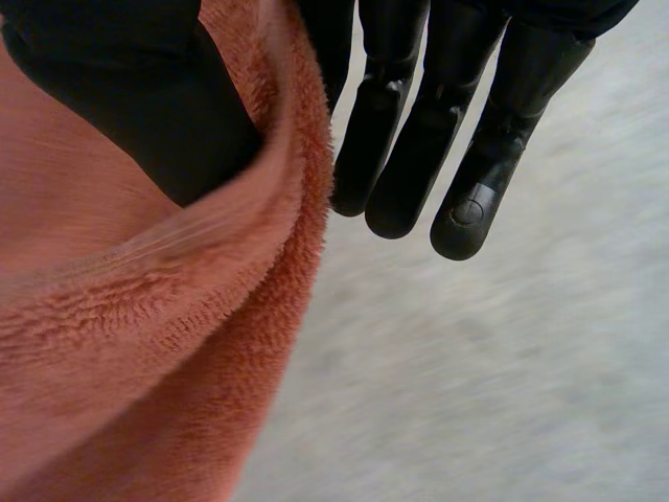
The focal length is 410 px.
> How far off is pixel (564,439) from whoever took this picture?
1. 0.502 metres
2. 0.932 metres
1
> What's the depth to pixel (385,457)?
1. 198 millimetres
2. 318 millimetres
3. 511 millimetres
3
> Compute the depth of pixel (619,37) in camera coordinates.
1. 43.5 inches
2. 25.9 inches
2
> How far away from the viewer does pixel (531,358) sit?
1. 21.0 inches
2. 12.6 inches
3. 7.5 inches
1
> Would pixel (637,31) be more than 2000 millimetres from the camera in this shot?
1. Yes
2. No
2
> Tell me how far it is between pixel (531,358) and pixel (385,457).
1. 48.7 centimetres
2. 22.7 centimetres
2
